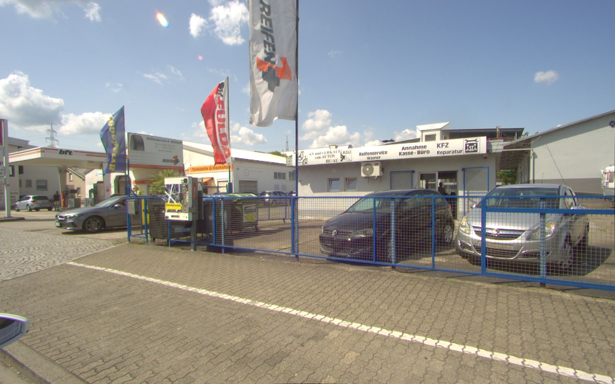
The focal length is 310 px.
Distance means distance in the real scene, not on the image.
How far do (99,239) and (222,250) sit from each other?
5072mm

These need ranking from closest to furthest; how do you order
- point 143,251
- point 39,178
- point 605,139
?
point 143,251 < point 605,139 < point 39,178

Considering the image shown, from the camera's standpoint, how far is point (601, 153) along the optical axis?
2537cm

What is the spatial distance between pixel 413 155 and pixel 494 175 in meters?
3.19

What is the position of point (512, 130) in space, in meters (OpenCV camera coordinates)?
(42.74, -13.62, 65.70)

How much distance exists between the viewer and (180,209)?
7.73 meters

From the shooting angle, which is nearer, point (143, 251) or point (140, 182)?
point (143, 251)

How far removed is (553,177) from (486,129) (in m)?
46.0

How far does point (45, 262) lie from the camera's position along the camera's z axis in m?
7.00

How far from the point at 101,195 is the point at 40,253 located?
79.8 ft

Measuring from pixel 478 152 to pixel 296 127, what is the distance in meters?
9.09

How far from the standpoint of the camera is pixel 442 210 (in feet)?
16.2

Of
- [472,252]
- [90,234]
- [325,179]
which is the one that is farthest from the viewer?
[325,179]

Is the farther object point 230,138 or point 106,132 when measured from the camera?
point 106,132

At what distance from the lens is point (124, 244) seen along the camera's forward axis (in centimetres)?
897

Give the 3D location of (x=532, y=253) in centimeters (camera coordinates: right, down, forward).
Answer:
(352, 84, 493)

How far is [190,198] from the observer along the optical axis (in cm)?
756

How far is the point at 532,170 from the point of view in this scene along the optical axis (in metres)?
27.7

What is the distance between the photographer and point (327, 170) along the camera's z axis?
54.0 ft

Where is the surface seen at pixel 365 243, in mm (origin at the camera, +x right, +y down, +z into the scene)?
(1006, 771, 5498)

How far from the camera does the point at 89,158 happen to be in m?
26.6

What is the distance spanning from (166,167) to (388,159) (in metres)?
9.09
